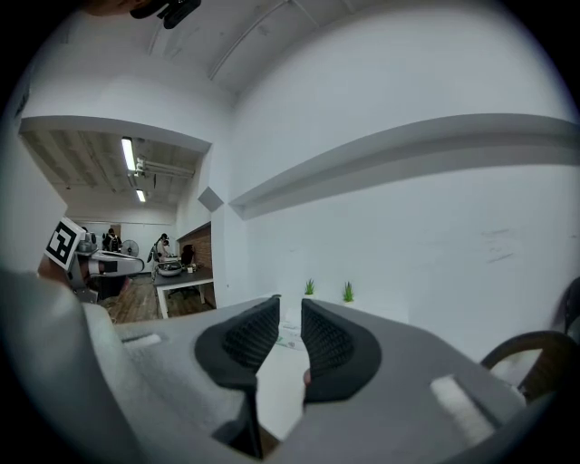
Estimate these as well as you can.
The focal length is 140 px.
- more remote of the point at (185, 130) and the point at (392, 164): the point at (185, 130)
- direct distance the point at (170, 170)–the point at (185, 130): 244.3cm
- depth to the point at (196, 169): 274.5cm
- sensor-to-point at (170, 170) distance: 249.8cm
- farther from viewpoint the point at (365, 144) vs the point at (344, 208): the point at (344, 208)
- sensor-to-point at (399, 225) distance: 49.6cm
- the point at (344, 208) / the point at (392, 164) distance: 31.8cm
